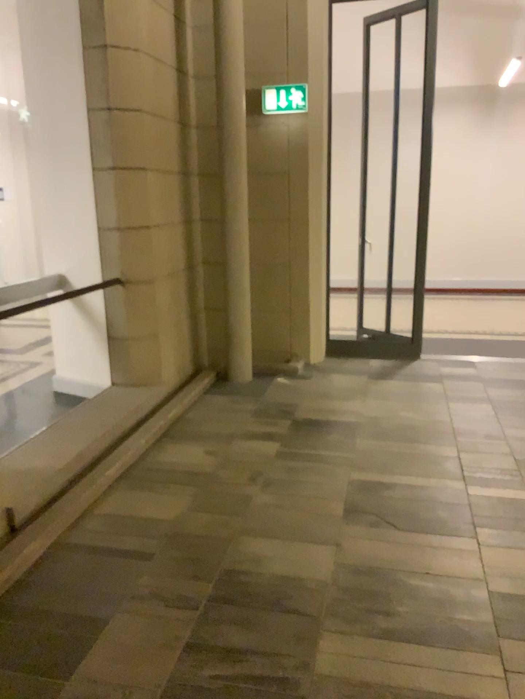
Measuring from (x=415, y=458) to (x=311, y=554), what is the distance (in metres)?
1.14

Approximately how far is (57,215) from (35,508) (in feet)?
7.55

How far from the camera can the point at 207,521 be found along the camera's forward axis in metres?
2.78

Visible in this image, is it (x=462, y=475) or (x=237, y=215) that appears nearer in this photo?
(x=462, y=475)

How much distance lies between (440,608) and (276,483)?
3.80 ft

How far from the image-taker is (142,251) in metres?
4.27

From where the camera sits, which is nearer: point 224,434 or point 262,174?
point 224,434

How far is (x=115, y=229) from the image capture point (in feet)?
13.7

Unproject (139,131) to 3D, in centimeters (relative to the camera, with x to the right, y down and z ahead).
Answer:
(-85, -146, 408)

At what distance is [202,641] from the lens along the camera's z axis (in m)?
2.03

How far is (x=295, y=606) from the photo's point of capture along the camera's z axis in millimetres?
2189

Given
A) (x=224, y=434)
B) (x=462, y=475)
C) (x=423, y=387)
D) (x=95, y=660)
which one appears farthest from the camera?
(x=423, y=387)

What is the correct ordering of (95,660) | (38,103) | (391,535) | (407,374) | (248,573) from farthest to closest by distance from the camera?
(407,374)
(38,103)
(391,535)
(248,573)
(95,660)

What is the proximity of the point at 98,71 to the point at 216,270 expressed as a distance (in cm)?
166

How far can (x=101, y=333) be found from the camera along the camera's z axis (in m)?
4.35

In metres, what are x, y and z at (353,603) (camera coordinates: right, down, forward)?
(0.34, 0.98, 2.19)

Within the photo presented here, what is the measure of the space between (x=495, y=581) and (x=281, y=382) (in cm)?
268

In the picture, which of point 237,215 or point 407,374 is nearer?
point 237,215

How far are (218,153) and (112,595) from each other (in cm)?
332

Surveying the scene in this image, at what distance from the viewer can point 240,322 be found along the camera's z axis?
186 inches

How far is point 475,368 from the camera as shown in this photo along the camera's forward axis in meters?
4.99

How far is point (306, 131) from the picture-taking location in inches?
192

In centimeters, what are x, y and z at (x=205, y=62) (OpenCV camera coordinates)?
(-43, -214, 450)
